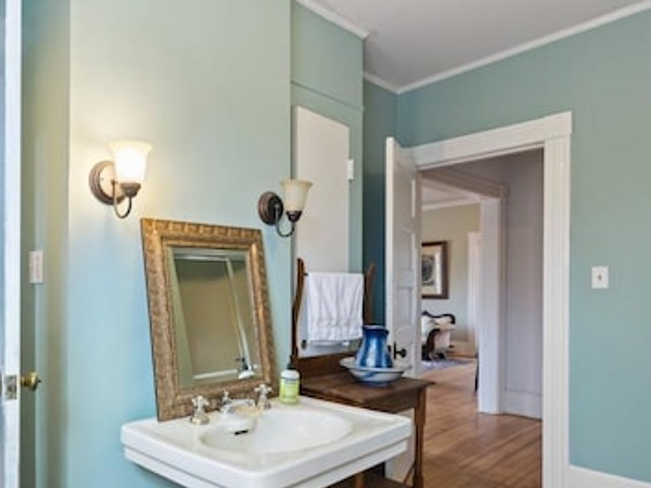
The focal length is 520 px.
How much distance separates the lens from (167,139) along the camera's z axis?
1.78m

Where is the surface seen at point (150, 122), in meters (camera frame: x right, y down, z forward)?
(-0.60, -0.41, 1.73)

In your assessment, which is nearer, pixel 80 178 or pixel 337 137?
pixel 80 178

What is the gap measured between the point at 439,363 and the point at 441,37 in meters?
5.99

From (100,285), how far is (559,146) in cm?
261

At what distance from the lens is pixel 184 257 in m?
1.79

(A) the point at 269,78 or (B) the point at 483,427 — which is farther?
(B) the point at 483,427

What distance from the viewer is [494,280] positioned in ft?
17.3

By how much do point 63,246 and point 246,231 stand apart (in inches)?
28.5

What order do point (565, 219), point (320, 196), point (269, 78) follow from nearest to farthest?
point (269, 78) → point (320, 196) → point (565, 219)

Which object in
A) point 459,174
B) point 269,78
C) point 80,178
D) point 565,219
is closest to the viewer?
point 80,178

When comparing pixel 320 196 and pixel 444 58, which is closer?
pixel 320 196

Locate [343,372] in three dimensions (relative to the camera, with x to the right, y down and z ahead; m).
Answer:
(0.07, 0.64, 2.57)

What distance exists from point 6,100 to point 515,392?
16.4 feet

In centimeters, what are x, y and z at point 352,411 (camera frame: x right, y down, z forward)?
(8, 59, 182)

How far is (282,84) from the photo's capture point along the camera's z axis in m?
2.26

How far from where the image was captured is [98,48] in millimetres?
1607

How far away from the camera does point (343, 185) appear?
2.77 meters

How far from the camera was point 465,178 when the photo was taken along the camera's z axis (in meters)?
4.43

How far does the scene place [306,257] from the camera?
8.14 feet

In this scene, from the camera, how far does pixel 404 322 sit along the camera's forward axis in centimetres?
314

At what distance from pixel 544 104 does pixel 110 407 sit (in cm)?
284

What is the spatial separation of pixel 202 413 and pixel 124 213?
70 cm
